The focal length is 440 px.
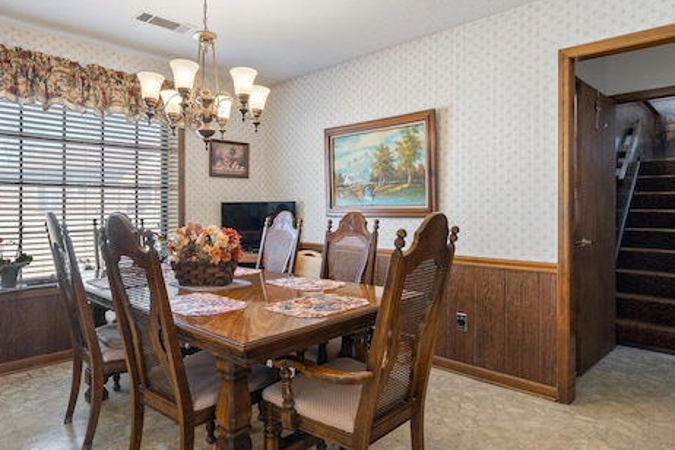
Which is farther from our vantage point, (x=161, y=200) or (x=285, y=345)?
(x=161, y=200)

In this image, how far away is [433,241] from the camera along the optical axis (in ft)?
5.04

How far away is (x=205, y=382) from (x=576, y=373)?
2.74 metres

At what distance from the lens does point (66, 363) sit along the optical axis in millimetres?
3326

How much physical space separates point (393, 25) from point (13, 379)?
12.3 feet

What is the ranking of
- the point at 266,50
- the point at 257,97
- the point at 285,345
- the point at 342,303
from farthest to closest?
the point at 266,50 → the point at 257,97 → the point at 342,303 → the point at 285,345

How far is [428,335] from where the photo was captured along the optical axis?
5.63ft

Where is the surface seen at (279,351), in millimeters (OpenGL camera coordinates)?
(-210, -449, -1580)

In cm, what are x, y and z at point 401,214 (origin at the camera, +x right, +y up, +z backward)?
(52, 10, -375)

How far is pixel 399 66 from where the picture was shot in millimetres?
3727

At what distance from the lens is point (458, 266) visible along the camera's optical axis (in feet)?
11.3

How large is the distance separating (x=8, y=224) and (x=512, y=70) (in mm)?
3834

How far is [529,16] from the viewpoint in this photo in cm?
305

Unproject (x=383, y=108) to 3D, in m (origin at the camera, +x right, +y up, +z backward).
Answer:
(0.39, 1.01, -3.84)

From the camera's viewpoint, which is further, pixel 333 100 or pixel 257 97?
pixel 333 100

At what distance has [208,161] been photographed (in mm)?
4354

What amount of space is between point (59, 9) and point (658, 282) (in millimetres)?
5455

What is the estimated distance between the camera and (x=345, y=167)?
4.14 metres

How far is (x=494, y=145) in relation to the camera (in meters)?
3.25

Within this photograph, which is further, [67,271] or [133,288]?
[67,271]

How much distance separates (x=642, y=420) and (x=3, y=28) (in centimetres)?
488

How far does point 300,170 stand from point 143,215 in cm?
160

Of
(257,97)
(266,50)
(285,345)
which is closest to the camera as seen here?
(285,345)
